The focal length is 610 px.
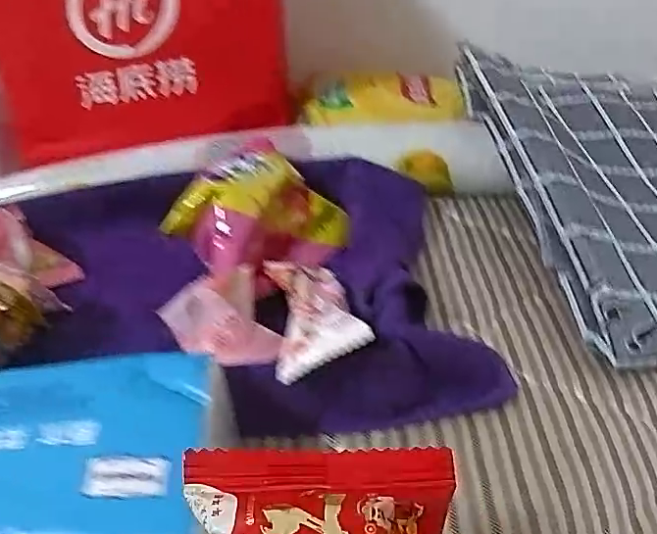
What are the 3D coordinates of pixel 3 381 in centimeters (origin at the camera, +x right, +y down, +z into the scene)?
(-12.9, 3.9, 21.3)

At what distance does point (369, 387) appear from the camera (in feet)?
0.825

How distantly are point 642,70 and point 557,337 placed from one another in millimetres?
413

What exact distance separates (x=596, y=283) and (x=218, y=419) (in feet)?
0.667

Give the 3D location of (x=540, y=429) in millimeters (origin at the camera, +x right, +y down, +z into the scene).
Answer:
(97, 71, 256)

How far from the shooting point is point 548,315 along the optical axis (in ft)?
1.073

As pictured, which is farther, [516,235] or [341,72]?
[341,72]

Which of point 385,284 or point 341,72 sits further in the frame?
point 341,72

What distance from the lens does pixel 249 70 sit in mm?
436

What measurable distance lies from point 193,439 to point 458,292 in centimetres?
20.3

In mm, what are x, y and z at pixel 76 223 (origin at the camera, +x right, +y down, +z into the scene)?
(-180, -39, 412)

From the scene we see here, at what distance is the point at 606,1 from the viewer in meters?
0.522

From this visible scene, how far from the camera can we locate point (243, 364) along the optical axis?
0.268 m

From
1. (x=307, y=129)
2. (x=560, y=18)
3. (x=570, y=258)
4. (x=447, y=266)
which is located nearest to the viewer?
(x=570, y=258)

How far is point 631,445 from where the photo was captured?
0.245 metres

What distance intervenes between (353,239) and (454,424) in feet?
0.430

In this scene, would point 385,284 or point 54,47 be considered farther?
point 54,47

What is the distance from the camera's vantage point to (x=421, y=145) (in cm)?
42.6

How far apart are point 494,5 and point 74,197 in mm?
408

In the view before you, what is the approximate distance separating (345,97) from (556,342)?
0.905 feet

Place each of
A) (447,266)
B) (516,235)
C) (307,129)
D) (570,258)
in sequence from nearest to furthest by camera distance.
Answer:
1. (570,258)
2. (447,266)
3. (516,235)
4. (307,129)

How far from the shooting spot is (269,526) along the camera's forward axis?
10.1cm

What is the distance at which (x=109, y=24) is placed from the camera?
411 millimetres
